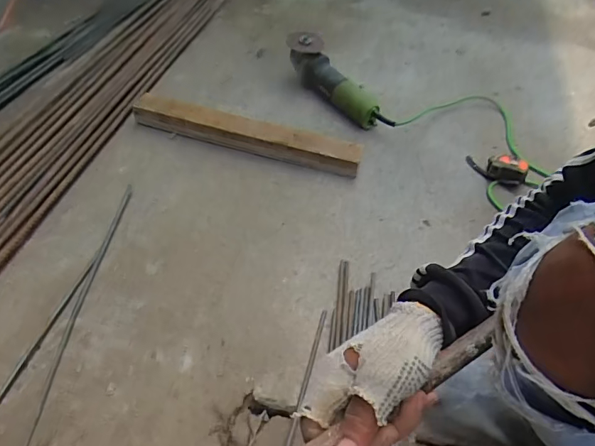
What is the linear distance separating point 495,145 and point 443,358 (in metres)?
0.697

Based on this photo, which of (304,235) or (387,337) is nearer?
(387,337)

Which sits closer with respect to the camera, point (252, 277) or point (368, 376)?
point (368, 376)

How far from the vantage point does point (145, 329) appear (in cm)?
61.4

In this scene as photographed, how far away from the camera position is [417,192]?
817 mm

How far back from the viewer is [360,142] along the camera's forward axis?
32.60 inches

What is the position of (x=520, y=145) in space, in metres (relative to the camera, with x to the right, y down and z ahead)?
(0.480, -0.167, 0.920)

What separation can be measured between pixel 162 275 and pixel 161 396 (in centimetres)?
19.0

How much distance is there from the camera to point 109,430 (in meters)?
0.537

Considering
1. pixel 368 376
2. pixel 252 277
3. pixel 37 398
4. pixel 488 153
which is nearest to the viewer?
pixel 368 376

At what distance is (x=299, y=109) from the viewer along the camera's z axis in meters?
0.890

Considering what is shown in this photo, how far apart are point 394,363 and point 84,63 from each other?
3.247ft

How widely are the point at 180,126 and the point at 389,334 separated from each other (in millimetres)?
639

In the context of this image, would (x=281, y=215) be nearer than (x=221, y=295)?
No

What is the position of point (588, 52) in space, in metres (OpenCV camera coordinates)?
(0.822, -0.482, 1.210)

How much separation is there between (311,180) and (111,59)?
591 mm

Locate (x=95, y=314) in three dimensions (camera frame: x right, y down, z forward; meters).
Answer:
(-0.298, 0.136, 0.631)

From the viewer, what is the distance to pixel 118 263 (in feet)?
2.234

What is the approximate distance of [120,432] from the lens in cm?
53.6

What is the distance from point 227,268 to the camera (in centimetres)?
68.5

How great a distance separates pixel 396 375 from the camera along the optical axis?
1.004ft

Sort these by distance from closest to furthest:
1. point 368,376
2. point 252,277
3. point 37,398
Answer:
point 368,376 < point 37,398 < point 252,277

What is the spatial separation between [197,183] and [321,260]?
272 mm
